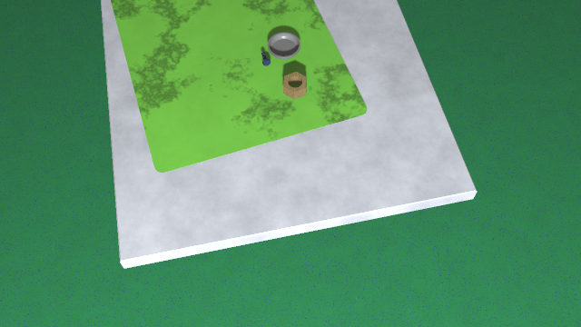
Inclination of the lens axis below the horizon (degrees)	60
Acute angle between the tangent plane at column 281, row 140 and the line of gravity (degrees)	87
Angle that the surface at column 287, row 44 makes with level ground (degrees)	1
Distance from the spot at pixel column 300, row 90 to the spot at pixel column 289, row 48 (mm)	108
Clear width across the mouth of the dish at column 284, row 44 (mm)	53
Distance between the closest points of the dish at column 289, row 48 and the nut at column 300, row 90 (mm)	41
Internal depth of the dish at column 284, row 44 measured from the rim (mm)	10
